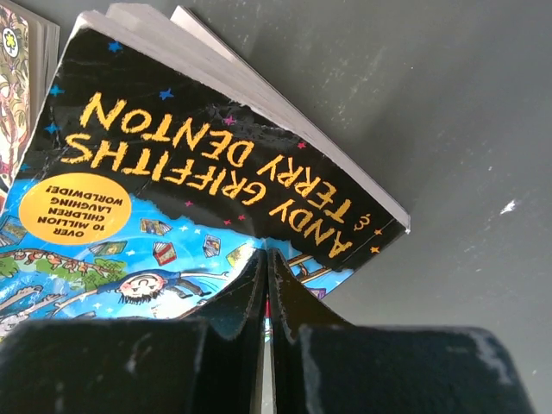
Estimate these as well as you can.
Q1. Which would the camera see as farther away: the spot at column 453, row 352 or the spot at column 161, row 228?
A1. The spot at column 161, row 228

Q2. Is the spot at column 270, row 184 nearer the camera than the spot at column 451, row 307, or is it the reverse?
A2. The spot at column 270, row 184

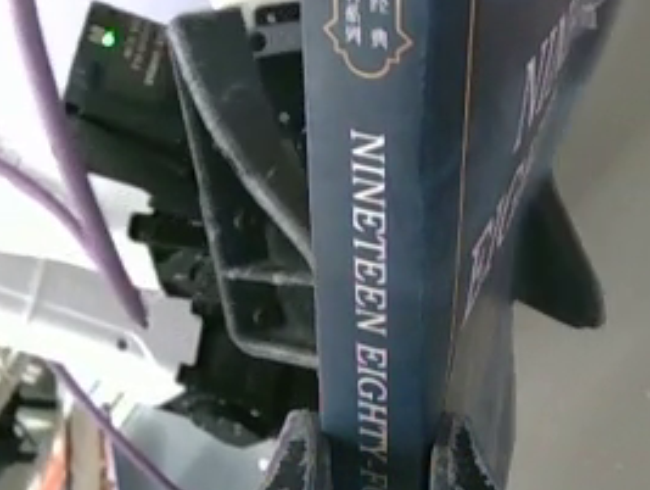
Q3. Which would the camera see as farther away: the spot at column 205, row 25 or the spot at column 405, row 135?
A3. The spot at column 205, row 25

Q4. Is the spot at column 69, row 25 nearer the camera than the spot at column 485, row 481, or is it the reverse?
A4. The spot at column 485, row 481

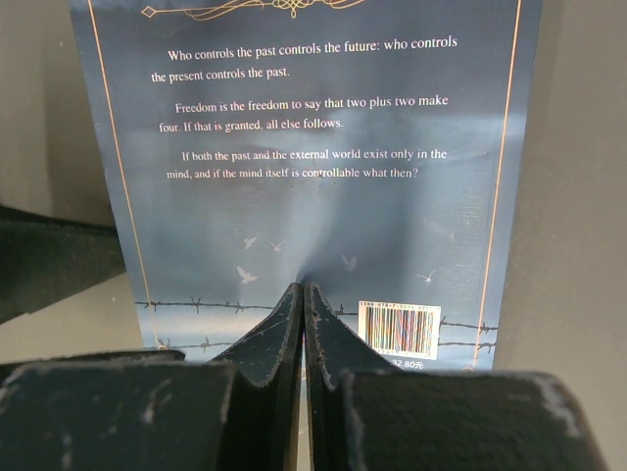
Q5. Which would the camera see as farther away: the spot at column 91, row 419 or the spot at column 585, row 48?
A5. The spot at column 585, row 48

